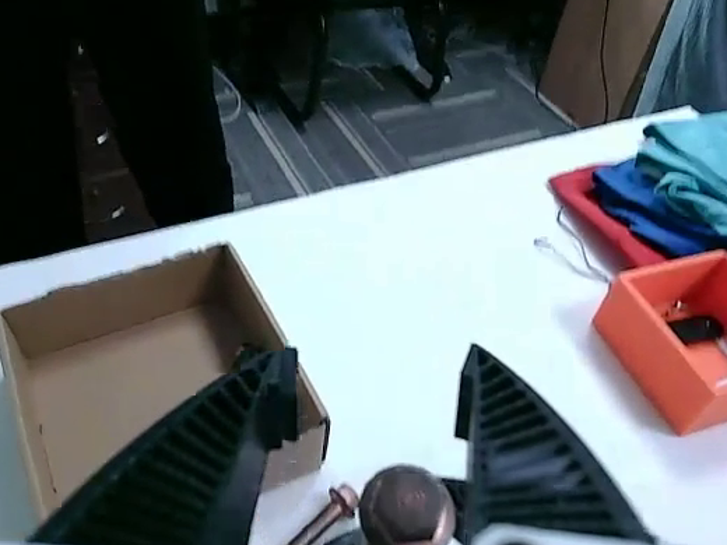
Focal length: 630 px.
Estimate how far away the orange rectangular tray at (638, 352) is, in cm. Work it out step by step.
Actual size ~ 11.6 cm
Edge pixels: (669, 261), (721, 422)
Apparent size = sqrt((721 - 669)**2 + (422 - 261)**2) = 169 px
Depth = focal length * actual size / apparent size = 630 * 11.6 / 169 = 43.2 cm
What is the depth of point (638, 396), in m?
0.445
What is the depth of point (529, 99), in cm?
219.5
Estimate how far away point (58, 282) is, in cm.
48.2
